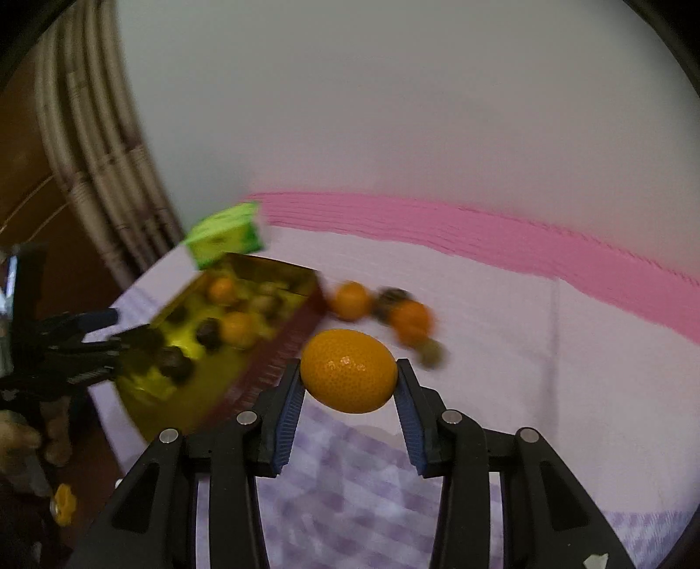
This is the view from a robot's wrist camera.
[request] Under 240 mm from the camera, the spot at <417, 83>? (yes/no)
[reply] no
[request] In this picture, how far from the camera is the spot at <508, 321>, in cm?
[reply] 24.1 cm
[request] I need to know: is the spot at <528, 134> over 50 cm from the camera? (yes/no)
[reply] no
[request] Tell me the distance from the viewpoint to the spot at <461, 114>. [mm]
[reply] 315 mm
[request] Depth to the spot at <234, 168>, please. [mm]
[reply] 653 mm
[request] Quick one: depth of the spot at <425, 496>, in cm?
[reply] 14.7 cm
